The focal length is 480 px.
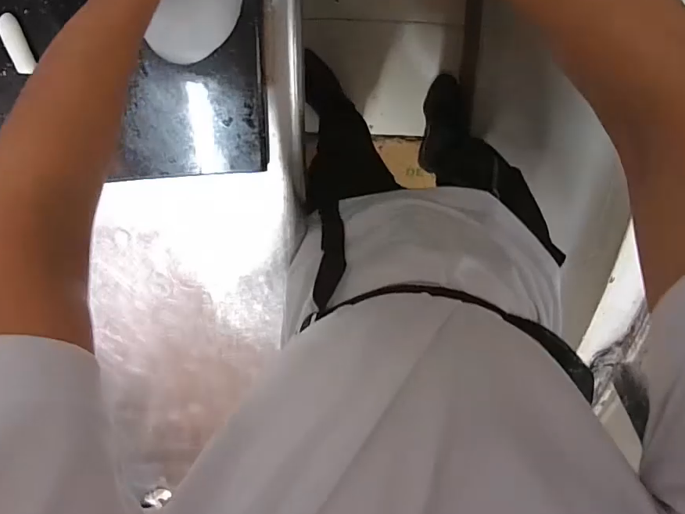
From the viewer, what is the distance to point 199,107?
419 mm

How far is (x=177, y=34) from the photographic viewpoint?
1.214 feet

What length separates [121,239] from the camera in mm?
526

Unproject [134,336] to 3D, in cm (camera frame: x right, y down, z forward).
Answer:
(-28.3, 10.9, 61.0)

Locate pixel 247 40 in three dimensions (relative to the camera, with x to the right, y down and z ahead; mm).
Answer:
(-82, -192, 389)

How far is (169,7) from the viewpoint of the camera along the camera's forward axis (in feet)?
1.16

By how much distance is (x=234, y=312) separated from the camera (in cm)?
61.0

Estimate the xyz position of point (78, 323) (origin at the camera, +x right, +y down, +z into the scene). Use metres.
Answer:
(-0.119, 0.030, 0.193)

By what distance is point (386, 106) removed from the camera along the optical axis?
1295mm

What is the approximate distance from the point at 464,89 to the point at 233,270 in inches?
30.75

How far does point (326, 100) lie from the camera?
1.21 meters

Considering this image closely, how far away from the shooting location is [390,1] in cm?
116.6

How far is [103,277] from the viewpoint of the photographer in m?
0.55
